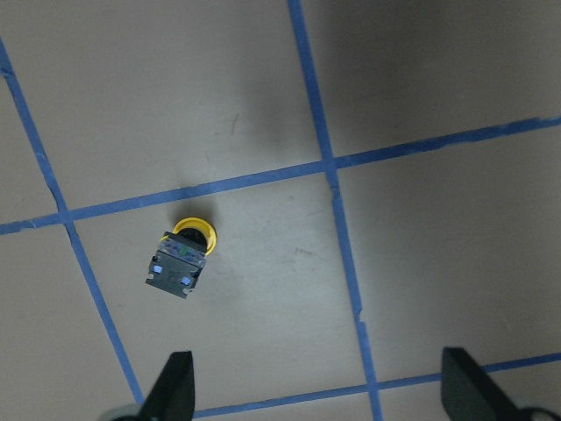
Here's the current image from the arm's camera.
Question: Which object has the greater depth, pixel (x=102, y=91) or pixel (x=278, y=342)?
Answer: Pixel (x=278, y=342).

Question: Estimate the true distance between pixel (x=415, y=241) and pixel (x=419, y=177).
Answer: 6.0 centimetres.

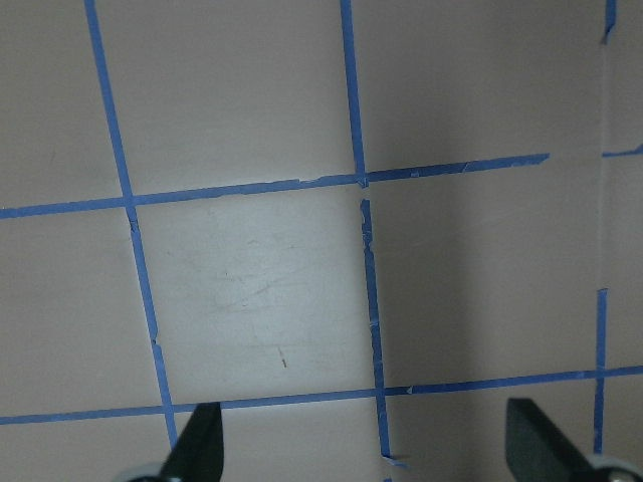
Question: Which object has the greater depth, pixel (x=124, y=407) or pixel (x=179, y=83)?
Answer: Pixel (x=124, y=407).

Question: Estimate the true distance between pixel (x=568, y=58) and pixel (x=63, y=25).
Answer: 48.2 centimetres.

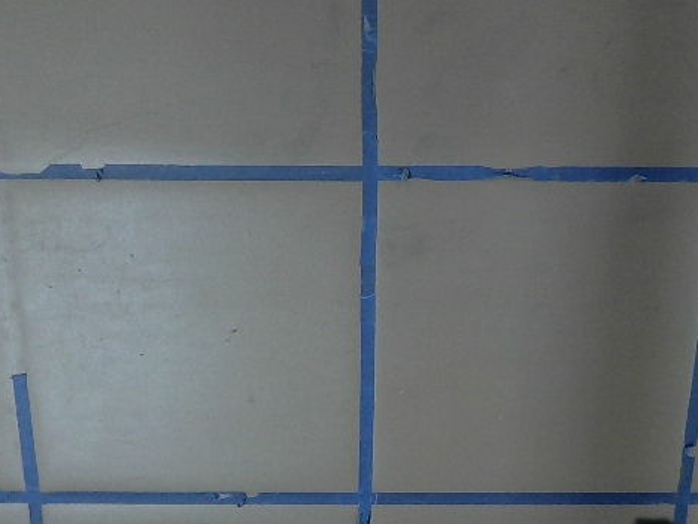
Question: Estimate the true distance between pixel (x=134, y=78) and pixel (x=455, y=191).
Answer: 22.2 centimetres.

